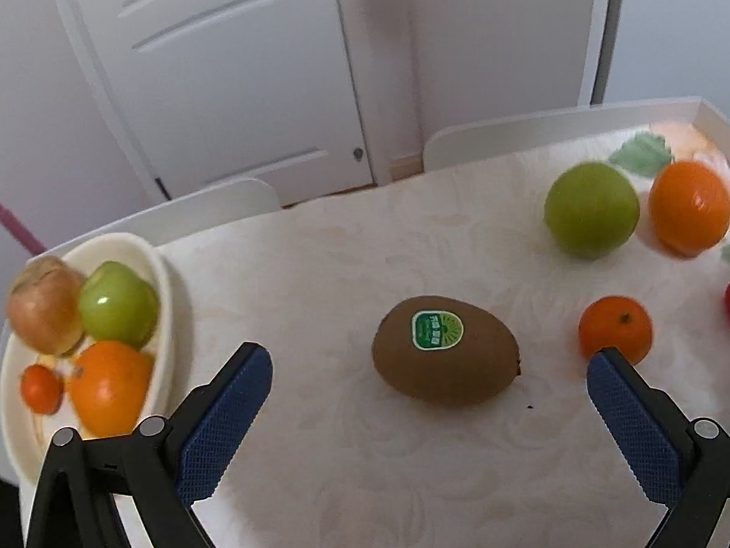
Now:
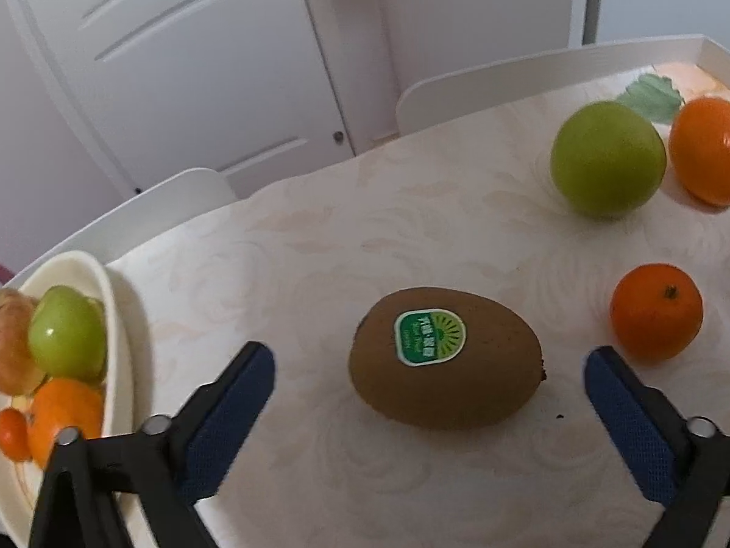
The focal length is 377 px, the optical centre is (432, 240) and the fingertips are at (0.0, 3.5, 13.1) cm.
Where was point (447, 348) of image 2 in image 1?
[449, 339]
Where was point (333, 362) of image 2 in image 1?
[354, 350]
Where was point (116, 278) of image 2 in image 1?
[164, 261]
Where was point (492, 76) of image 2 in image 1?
[506, 130]
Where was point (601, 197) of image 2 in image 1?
[582, 239]
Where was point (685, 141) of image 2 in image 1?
[662, 197]
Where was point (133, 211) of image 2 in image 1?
[183, 207]
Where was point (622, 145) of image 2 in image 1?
[603, 200]
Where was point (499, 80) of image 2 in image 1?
[512, 134]
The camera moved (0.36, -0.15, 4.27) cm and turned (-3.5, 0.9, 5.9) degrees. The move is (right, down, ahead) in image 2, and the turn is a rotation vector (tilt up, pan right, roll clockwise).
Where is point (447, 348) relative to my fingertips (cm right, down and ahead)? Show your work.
Same point in image 1: (449, 339)
Lens distortion: small
Corrected for the turn = (449, 339) rotated by (3.5, -0.9, -5.9) degrees = (452, 313)
Disparity in y = 313 - 348 = -35 px
Pixels from centre = 313 - 240 = 73 px
Depth = (focal length * move down - pixels from centre * move ahead) / disparity = (377 * (-0.15) - 73 * 4.27) / (-35) = (-56.55 - 311.71) / (-35) = -368.26 / (-35) = 10.5 cm
Right of the camera = (x - centre x) * depth / focal length = (447 - 432) * 10.5 / 377 = 0.4 cm
Down from the camera = (y - centre y) * depth / focal length = (348 - 240) * 10.5 / 377 = 3.0 cm
From the fingertips = (right, down, depth) - fingertips = (0.4, 3.0, 10.5) - (0.0, 3.5, 13.1) = (0.4, -0.5, -2.6) cm
Would closing now pinch that exact spot? maybe
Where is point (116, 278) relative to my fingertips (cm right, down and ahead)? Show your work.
Same point in image 1: (164, 261)
Lens distortion: too large to triangulate
Estimated depth ≈ 17.6 cm
Right of the camera ≈ -20.1 cm
Down from the camera ≈ 2.4 cm
From the fingertips = (right, down, depth) - fingertips = (-20.1, 2.4, 17.6) - (0.0, 3.5, 13.1) = (-20.1, -1.1, 4.5) cm
Would closing now pinch that exact spot? no
